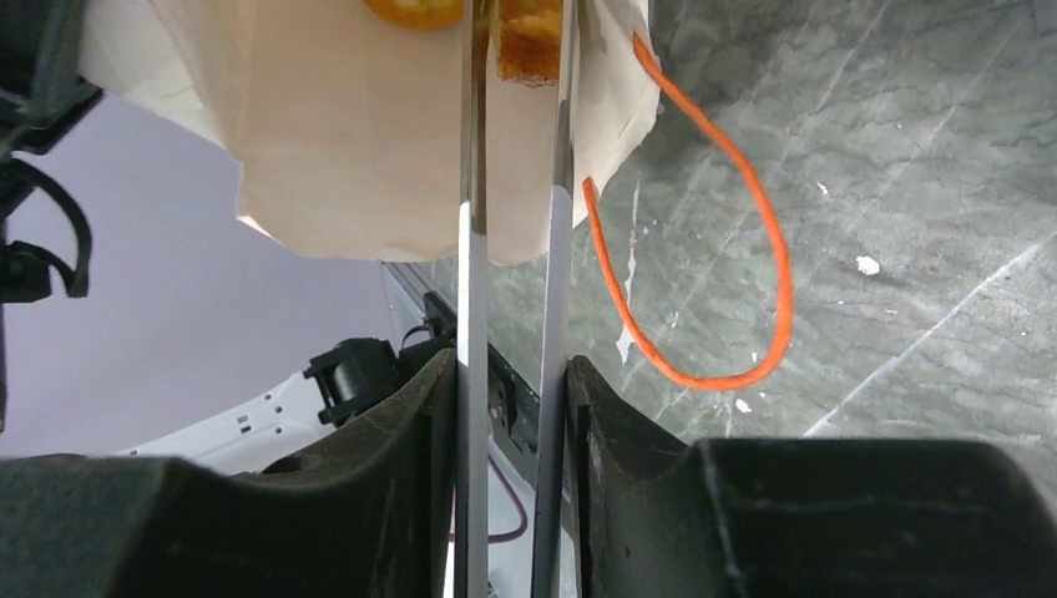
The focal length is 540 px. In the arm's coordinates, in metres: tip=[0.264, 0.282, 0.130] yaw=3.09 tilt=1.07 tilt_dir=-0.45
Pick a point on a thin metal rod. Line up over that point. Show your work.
Thin metal rod: at (560, 254)
Going straight down, the gripper lands at: (802, 264)
Offset right in the picture ≈ 0.006 m, ignoring height (the point only appears left of the landing spot because of the viewpoint)
Offset up in the picture ≈ 0.034 m
Picture right, in the arm's axes = (cos(yaw), sin(yaw)) = (cos(3.09), sin(3.09)) = (-0.999, 0.052)
Picture up, in the arm's axes = (-sin(yaw), cos(yaw)) = (-0.052, -0.999)
Move = offset right × picture right + offset up × picture up = 0.006 × (-0.999, 0.052) + 0.034 × (-0.052, -0.999) = (-0.008, -0.034) m
Target = tip + move = (0.264, 0.282) + (-0.008, -0.034) = (0.256, 0.248) m
Length of the move = √((-0.008)² + (-0.034)²) = 0.035 m
Lined up to begin with (within 0.02 m)? 0.035 ≥ 0.02, so no
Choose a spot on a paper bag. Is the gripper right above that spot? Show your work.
Paper bag: at (324, 193)
Going straight down, the gripper lands at: (802, 264)
Offset right in the picture ≈ -0.142 m
Offset up in the picture ≈ 0.011 m
Picture right, in the arm's axes = (cos(yaw), sin(yaw)) = (cos(3.09), sin(3.09)) = (-0.999, 0.052)
Picture up, in the arm's axes = (-sin(yaw), cos(yaw)) = (-0.052, -0.999)
Move = offset right × picture right + offset up × picture up = -0.142 × (-0.999, 0.052) + 0.011 × (-0.052, -0.999) = (0.141, -0.018) m
Target = tip + move = (0.264, 0.282) + (0.141, -0.018) = (0.405, 0.264) m
Length of the move = √(0.141² + (-0.018)²) = 0.142 m
Lined up (within 0.02 m)? 0.142 ≥ 0.02, so no
